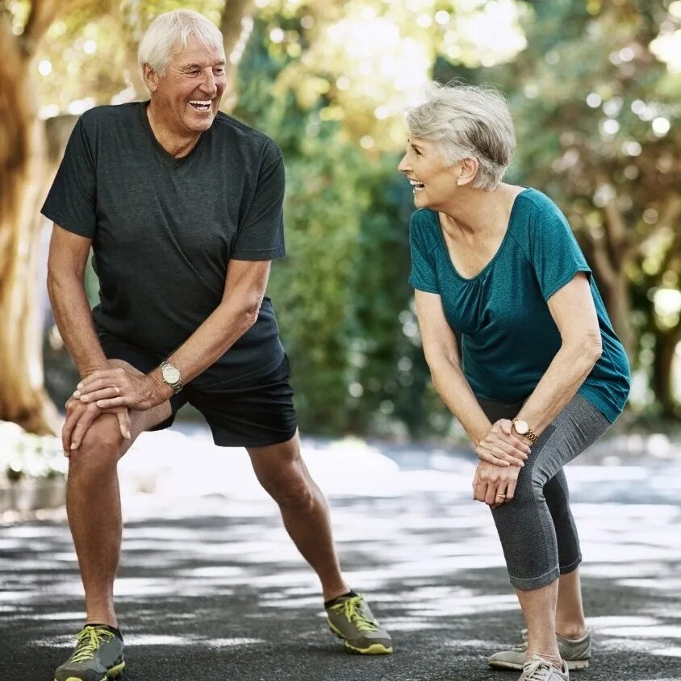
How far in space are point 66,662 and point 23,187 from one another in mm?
8461

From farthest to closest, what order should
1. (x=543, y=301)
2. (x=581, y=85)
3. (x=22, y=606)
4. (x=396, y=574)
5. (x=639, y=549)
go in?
1. (x=581, y=85)
2. (x=639, y=549)
3. (x=396, y=574)
4. (x=22, y=606)
5. (x=543, y=301)

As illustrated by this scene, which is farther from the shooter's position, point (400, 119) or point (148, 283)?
point (400, 119)

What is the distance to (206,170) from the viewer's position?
4676mm

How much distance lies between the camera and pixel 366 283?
20844mm

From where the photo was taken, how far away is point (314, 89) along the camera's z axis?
54.1 feet

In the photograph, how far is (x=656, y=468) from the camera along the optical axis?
1716 centimetres

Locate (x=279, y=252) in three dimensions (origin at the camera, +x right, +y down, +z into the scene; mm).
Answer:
(-217, -312, 4812)

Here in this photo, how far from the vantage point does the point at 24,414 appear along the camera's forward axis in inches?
514

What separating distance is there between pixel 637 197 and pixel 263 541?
16.0 m

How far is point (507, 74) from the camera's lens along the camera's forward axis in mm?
23516

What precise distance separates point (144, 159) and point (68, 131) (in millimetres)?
8091

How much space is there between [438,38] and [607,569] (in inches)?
326

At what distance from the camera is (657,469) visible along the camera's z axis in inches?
670

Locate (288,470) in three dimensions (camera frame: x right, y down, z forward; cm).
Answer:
(-19, 48, 502)

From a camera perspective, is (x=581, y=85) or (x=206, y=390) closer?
(x=206, y=390)

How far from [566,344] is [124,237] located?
153cm

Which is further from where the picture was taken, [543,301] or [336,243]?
[336,243]

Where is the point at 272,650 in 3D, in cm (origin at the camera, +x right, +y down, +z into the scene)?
(-26, 118, 512)

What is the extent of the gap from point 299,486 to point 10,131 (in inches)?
309

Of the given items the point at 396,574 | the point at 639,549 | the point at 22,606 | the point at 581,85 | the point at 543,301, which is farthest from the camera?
the point at 581,85

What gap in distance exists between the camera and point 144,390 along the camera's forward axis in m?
4.52

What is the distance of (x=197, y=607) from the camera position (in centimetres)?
623
